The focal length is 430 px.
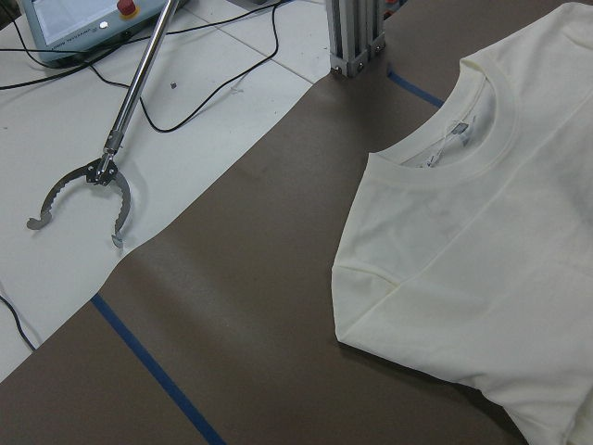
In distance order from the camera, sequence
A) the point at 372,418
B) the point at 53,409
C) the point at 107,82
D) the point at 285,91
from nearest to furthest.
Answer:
the point at 372,418 < the point at 53,409 < the point at 285,91 < the point at 107,82

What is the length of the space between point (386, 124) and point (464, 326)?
0.227m

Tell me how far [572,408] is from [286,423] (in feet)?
0.719

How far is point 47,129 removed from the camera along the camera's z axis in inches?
27.44

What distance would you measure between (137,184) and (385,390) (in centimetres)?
44.7

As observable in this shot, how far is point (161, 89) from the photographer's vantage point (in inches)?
27.52

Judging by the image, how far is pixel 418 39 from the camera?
0.519 metres

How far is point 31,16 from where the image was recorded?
0.789 m

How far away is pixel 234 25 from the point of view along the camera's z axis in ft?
2.433

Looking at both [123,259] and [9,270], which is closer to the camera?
[123,259]

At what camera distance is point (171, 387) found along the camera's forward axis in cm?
38.1

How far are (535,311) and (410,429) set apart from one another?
0.142m

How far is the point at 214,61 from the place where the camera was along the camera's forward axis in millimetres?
710

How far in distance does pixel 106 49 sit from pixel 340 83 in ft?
1.570

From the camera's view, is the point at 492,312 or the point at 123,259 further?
the point at 123,259

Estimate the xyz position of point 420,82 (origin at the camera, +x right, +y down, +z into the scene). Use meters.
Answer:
(0.140, -0.163, 0.490)

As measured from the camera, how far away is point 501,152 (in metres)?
0.434

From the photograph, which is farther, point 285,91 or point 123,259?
point 285,91

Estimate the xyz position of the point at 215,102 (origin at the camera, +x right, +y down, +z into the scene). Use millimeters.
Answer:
(-127, -190, 669)

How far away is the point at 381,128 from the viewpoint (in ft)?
1.542

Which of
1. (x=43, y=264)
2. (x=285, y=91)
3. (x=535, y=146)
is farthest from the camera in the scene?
(x=285, y=91)

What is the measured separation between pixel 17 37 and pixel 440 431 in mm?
957

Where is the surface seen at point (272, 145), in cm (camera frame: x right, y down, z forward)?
(-2.7, -8.9, 48.2)
